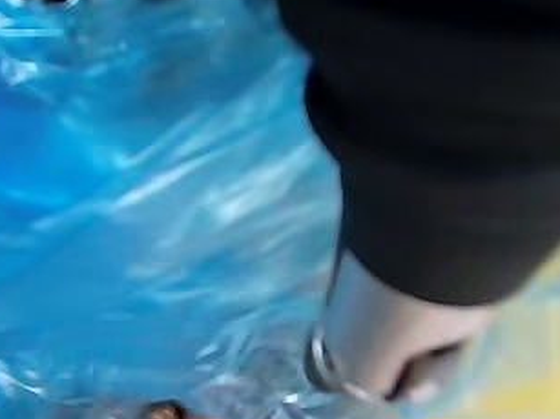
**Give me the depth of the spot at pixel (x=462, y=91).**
~8 centimeters.

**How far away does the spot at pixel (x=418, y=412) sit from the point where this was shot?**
~16 centimeters.

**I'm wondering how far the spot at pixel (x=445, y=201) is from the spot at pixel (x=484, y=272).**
~1 centimeter.

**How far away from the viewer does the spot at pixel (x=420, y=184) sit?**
~8 centimeters.

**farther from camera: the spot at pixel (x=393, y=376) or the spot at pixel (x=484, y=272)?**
The spot at pixel (x=393, y=376).

